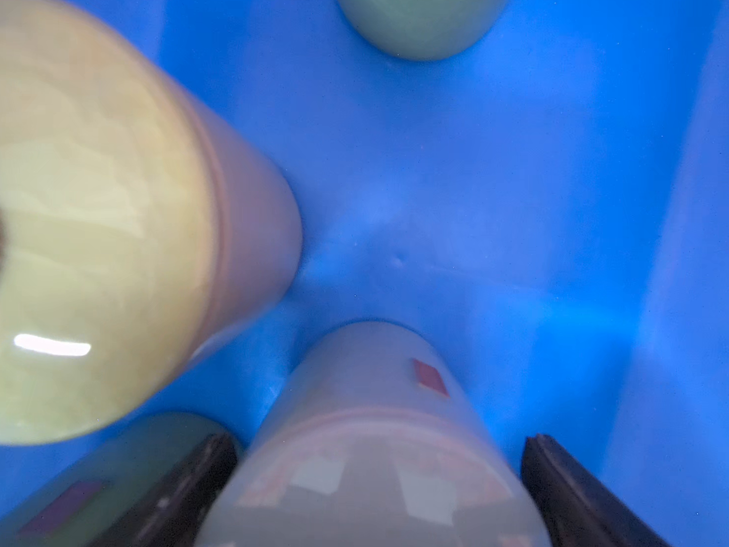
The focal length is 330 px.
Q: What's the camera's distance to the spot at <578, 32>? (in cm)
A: 14
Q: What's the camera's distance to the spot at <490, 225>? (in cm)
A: 15
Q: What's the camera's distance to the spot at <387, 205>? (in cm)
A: 15
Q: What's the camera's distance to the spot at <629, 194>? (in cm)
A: 14
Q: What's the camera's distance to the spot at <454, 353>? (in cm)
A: 15
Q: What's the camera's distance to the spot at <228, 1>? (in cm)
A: 14
